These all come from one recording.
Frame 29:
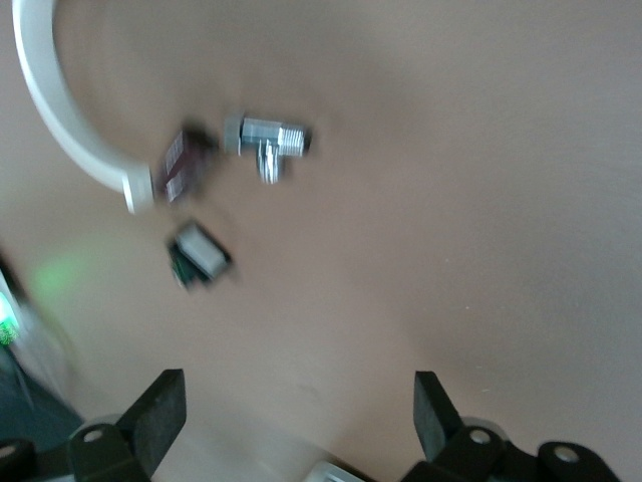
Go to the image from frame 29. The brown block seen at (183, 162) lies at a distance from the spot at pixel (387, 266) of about 0.17m.
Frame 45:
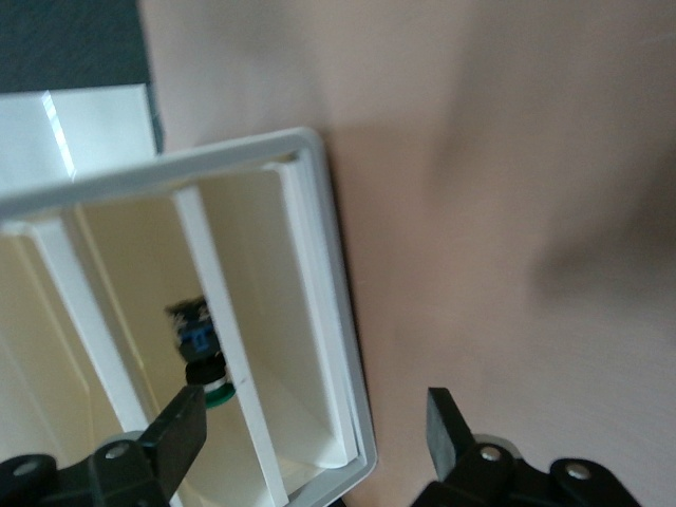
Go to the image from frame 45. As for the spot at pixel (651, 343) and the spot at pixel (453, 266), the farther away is the spot at pixel (453, 266).
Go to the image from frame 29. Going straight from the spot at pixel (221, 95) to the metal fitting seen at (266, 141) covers 0.05m.
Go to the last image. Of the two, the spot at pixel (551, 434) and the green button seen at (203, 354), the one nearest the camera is the spot at pixel (551, 434).
